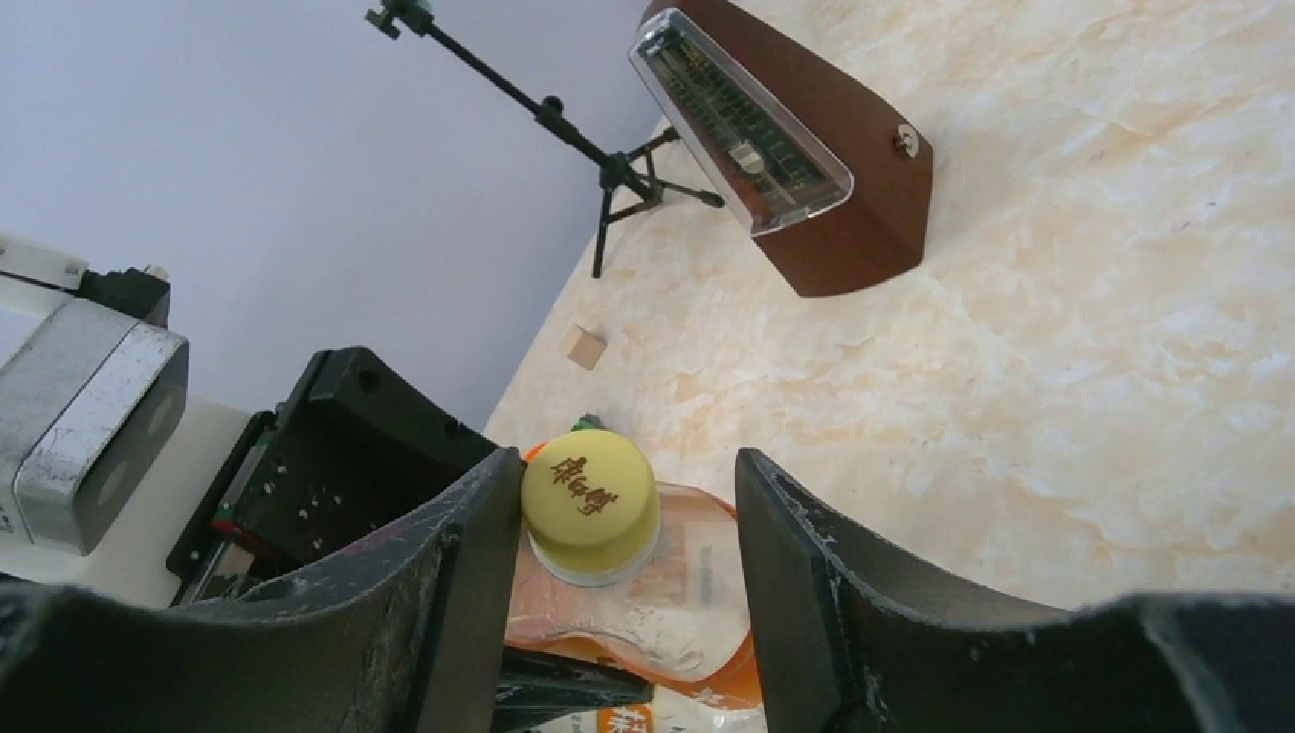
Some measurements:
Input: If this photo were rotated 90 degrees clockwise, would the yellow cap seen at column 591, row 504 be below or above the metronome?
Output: above
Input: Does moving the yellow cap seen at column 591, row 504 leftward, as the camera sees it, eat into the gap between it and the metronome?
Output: no
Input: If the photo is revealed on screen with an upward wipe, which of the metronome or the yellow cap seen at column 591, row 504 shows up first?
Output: the yellow cap
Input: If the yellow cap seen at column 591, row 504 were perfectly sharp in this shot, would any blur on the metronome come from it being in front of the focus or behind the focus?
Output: behind the focus
